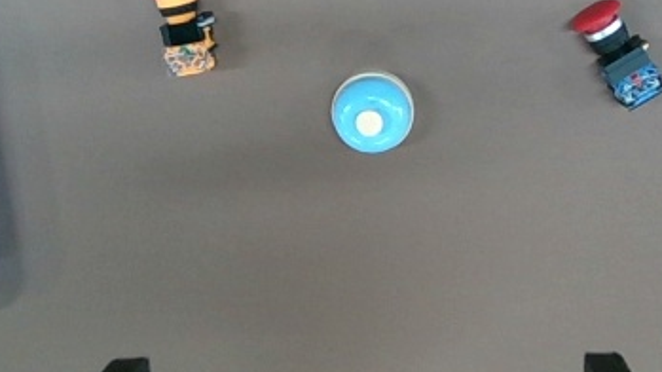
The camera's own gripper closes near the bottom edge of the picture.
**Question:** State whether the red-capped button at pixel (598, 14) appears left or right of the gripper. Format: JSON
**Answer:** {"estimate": "right"}

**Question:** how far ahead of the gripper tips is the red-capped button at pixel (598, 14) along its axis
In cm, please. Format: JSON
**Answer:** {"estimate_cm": 37.9}

